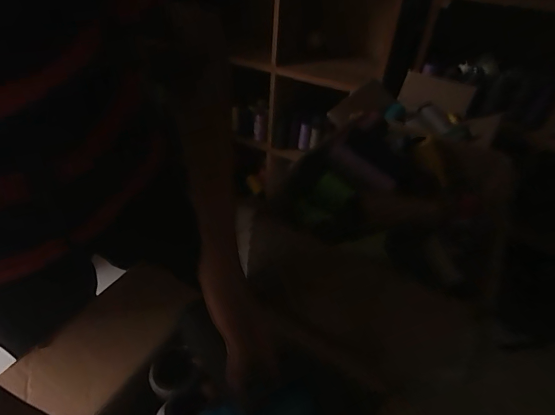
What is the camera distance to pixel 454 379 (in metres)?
1.313

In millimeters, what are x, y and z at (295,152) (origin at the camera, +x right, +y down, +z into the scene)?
(65, -207, 1310)

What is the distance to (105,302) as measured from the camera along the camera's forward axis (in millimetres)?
434

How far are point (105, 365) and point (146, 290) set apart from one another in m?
0.098

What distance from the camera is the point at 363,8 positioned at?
0.965 metres

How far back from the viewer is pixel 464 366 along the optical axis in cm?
132.6

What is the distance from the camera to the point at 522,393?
1.191 metres

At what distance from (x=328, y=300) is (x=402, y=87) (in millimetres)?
692

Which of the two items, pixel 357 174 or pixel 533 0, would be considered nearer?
pixel 357 174

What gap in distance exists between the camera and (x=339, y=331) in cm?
49.3

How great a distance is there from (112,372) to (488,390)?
52.63 inches

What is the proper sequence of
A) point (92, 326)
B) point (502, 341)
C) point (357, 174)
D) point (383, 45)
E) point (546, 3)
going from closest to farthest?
point (92, 326)
point (357, 174)
point (546, 3)
point (383, 45)
point (502, 341)

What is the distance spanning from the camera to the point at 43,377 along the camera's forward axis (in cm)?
35.1

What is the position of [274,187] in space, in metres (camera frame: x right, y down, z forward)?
(-0.014, -0.076, 1.337)

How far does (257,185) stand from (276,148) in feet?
0.515

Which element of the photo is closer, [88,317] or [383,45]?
[88,317]

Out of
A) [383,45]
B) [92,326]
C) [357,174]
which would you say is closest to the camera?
[92,326]

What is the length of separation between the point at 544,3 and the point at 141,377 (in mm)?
960

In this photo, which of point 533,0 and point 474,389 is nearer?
point 533,0

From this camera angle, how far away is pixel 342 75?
111.4cm

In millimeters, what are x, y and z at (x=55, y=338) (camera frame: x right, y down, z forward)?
(-246, 145, 385)

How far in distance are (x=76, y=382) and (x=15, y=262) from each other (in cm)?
15.0

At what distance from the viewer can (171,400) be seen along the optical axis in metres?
0.356
